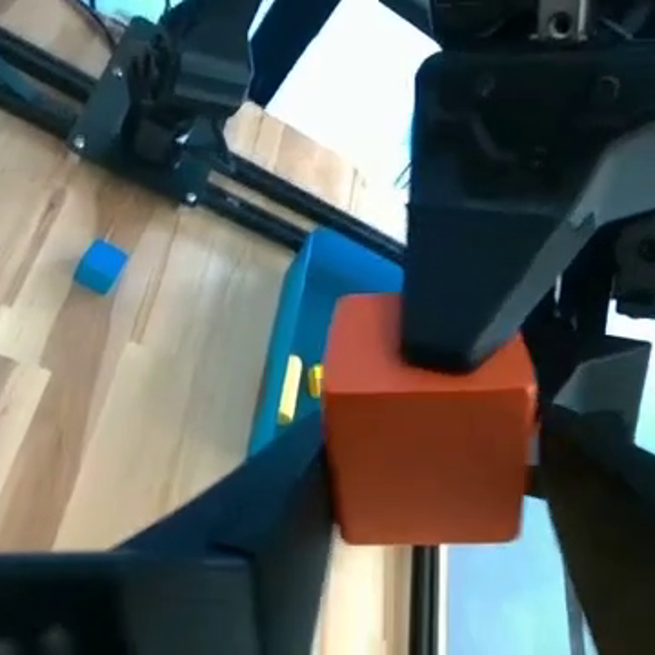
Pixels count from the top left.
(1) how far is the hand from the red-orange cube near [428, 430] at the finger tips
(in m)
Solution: 0.024
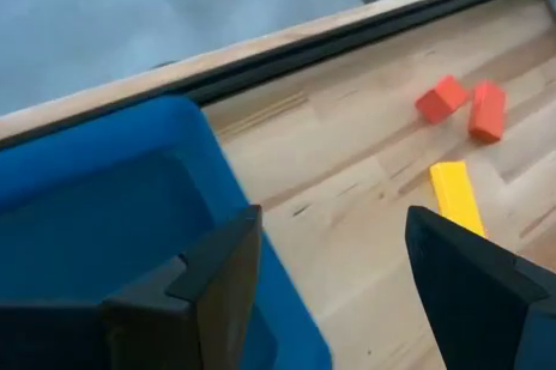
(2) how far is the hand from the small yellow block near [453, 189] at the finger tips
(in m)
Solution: 0.257
